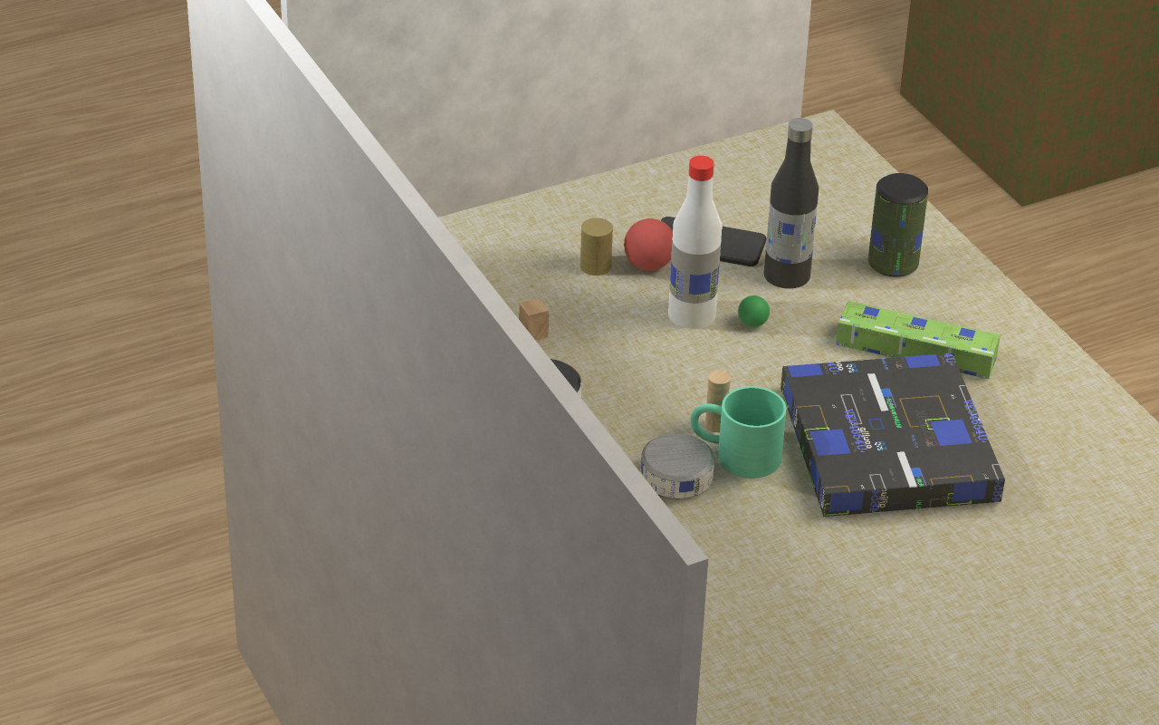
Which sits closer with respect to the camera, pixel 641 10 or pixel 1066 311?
pixel 641 10

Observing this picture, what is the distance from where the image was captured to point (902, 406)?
3.177m

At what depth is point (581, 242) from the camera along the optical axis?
134.19 inches

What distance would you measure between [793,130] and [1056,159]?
1526 mm

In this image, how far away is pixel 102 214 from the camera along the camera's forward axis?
15.239 feet

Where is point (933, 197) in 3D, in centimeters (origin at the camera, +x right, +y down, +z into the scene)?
(62.9, -29.4, 474.8)

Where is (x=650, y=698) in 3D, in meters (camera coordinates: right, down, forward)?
(0.064, 0.303, 2.412)

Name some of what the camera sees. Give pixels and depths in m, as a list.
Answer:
- box [890,435]: 3.134 m
- bottle [695,251]: 3.268 m

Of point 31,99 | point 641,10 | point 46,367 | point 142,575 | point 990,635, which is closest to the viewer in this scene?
point 990,635

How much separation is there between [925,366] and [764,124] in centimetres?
70.7

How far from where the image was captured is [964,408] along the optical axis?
3177 mm

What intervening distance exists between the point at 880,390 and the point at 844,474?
16.5cm

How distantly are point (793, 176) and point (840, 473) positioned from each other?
43.2 centimetres

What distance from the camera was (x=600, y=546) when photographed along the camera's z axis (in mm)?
2421

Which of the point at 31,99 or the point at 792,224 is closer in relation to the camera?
the point at 792,224

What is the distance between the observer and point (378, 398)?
2900mm

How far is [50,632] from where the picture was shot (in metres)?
3.841

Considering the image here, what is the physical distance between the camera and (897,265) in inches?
134.69
